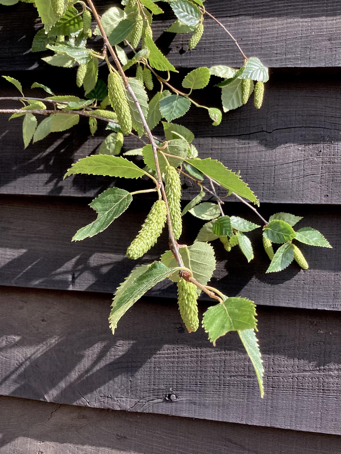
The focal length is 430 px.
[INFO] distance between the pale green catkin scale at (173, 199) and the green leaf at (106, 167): 4cm
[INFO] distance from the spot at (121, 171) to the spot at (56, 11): 10cm
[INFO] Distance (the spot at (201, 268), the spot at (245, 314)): 7cm
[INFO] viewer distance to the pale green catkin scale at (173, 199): 22cm
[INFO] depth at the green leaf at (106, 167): 22cm
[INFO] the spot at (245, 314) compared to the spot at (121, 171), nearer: the spot at (245, 314)
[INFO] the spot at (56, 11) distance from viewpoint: 24cm
